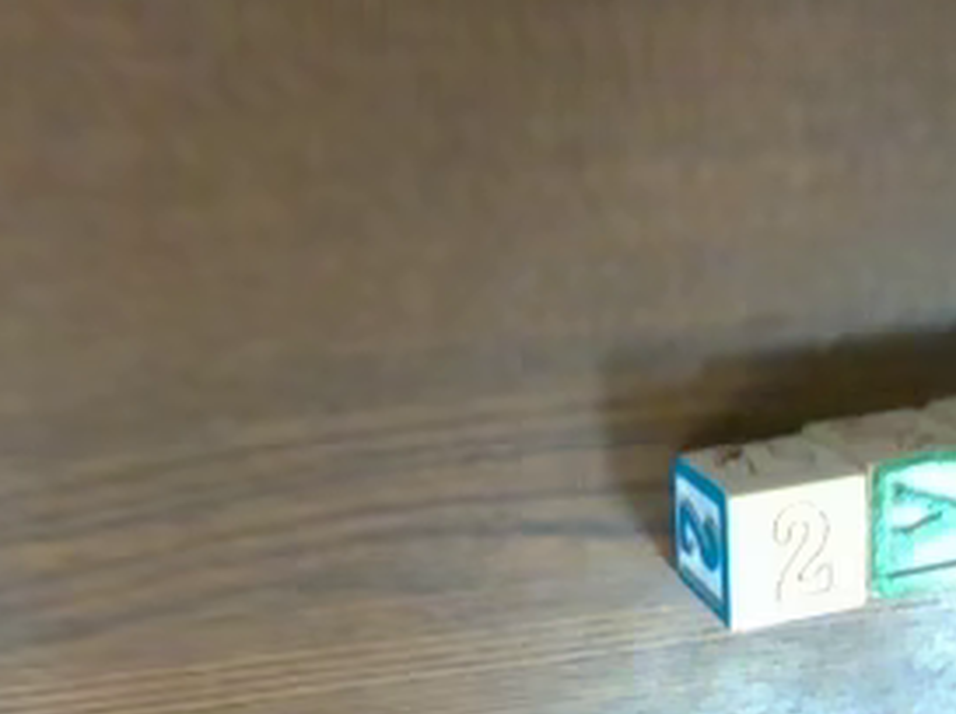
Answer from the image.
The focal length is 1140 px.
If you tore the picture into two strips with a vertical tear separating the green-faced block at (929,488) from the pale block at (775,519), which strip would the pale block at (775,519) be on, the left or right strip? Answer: left
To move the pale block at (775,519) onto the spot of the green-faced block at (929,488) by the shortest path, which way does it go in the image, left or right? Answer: right
